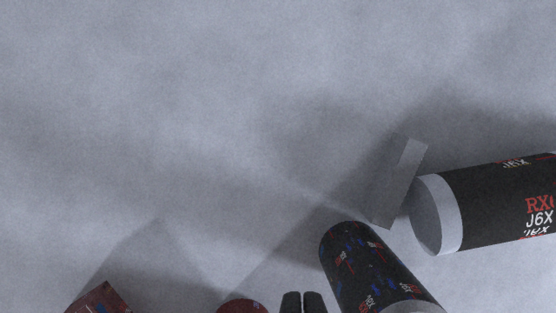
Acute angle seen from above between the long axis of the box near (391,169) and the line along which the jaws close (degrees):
69°
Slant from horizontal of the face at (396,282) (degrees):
90°
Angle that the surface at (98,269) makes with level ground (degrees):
0°
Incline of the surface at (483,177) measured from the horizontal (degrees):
61°
